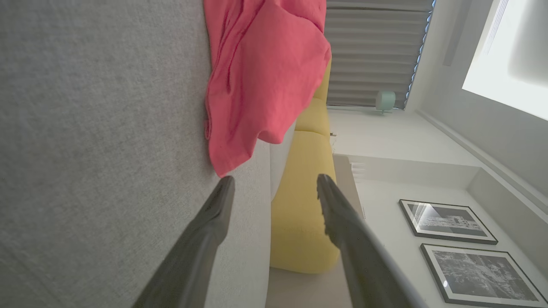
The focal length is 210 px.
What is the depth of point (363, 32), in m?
3.148
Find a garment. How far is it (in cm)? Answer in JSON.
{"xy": [261, 77], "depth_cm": 17.1}
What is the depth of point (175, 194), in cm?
16.4
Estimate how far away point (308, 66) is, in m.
0.196
